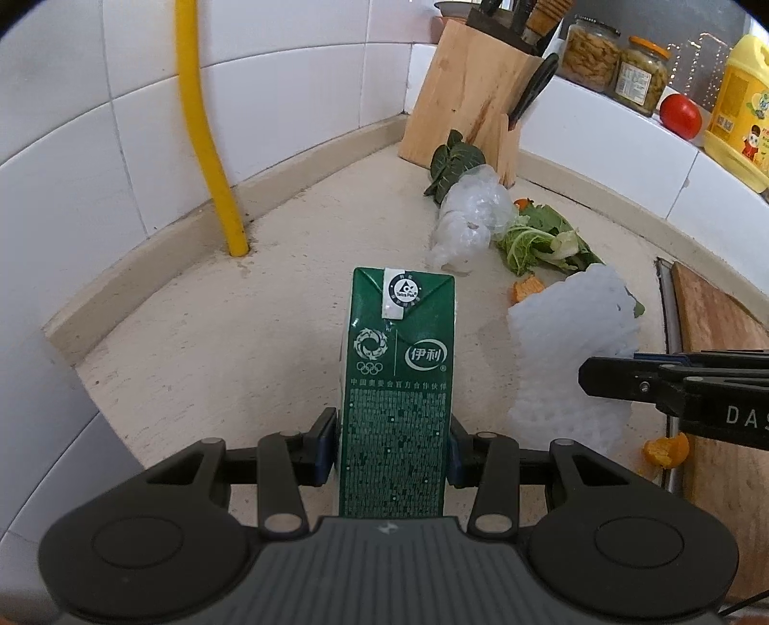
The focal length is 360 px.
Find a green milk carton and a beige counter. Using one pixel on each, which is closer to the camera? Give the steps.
Green milk carton: at (399, 366), depth ≈ 12.1 cm
Beige counter: at (217, 337), depth ≈ 24.5 cm
Compare the depths: 12.1 < 24.5
Closer to the camera: green milk carton
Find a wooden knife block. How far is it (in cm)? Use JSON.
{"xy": [476, 106], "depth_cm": 35.1}
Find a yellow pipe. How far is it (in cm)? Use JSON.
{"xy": [207, 144], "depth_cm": 23.5}
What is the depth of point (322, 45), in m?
0.29
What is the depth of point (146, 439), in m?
0.19
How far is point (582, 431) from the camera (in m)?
0.16
